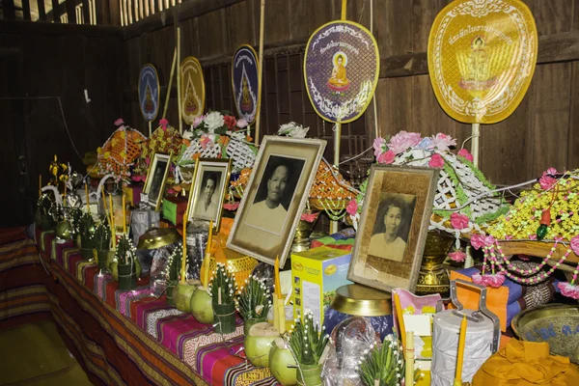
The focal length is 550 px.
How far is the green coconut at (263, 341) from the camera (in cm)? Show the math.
Edges: (262, 321), (262, 367)
True size: about 12.8 cm
Size in the image = 367 - 321 = 46 px
Depth = focal length * true size / size in the image = 550 * 12.8 / 46 = 153.0 cm
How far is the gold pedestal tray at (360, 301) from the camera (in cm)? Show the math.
Edges: (334, 295), (392, 310)
True size: about 16.4 cm
Size in the image = sqrt((392 - 334)^2 + (310 - 295)^2) = 60 px
Depth = focal length * true size / size in the image = 550 * 16.4 / 60 = 150.3 cm
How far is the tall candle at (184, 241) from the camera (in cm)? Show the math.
Edges: (184, 213), (183, 283)
True size: about 25.7 cm
Size in the image = sqrt((184 - 183)^2 + (283 - 213)^2) = 70 px
Depth = focal length * true size / size in the image = 550 * 25.7 / 70 = 201.9 cm
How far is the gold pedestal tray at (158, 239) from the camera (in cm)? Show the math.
Edges: (136, 246), (179, 233)
True size: about 20.1 cm
Size in the image = sqrt((179 - 136)^2 + (246 - 233)^2) = 45 px
Depth = focal length * true size / size in the image = 550 * 20.1 / 45 = 245.7 cm
